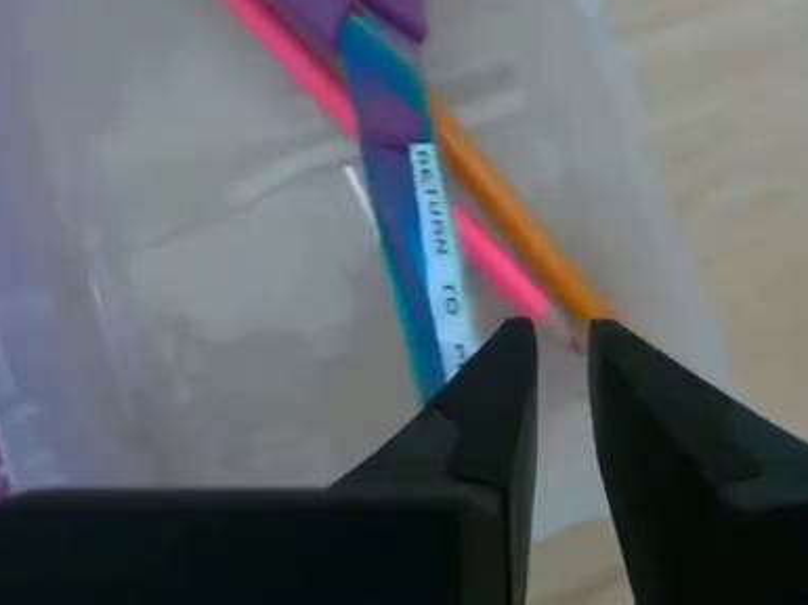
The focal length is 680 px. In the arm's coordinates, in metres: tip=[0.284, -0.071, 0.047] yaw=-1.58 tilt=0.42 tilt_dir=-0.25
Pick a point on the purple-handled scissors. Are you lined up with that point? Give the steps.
Purple-handled scissors: at (376, 80)
Going straight down, the gripper lands at: (519, 324)
Error right in the picture: about -0.033 m
Error up in the picture: about 0.053 m
Picture right, in the arm's axes = (cos(yaw), sin(yaw)) = (cos(-1.58), sin(-1.58)) = (-0.009, -1.000)
Picture up, in the arm's axes = (-sin(yaw), cos(yaw)) = (1.000, -0.009)
Move = error right * picture right + error up * picture up = -0.033 * (-0.009, -1.000) + 0.053 * (1.000, -0.009) = (0.053, 0.033) m
New position = tip + move = (0.284, -0.071) + (0.053, 0.033) = (0.337, -0.038) m
Length of the move = sqrt(0.053^2 + 0.033^2) = 0.062 m
Lined up (within 0.02 m)? 0.062 >= 0.02, so no
